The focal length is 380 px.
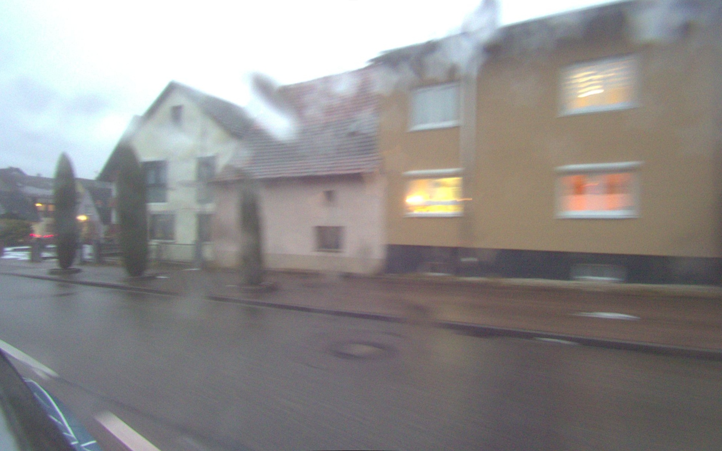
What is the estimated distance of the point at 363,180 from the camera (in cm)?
1186

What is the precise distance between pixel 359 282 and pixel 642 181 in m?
7.13

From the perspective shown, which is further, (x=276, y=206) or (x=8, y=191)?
(x=8, y=191)

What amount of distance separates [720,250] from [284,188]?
11.8 metres

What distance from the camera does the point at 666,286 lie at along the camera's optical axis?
7.96 m

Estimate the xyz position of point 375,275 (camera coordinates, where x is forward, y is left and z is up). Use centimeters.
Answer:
(1161, -63, -153)

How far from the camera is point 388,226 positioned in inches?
451

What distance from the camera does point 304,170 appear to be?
1284 centimetres

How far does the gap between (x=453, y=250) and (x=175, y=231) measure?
18562 mm

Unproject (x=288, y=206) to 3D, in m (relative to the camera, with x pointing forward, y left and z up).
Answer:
(13.26, 2.36, 0.61)

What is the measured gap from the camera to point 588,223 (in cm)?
908

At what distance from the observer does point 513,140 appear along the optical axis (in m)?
9.81

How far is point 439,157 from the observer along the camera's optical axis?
423 inches

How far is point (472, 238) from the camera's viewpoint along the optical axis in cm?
1029

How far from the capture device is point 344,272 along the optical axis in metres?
12.0

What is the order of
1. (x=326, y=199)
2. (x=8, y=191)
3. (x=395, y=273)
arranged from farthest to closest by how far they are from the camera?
1. (x=8, y=191)
2. (x=326, y=199)
3. (x=395, y=273)

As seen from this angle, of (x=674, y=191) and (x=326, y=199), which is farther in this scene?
(x=326, y=199)

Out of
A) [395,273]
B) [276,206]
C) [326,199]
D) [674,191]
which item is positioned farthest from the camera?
[276,206]

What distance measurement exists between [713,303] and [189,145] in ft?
62.8

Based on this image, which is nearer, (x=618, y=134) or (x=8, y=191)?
(x=618, y=134)

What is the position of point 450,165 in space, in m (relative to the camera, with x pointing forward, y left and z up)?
(10.56, -2.67, 1.61)

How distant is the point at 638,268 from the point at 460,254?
4.02 m

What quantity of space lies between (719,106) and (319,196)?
1023 centimetres
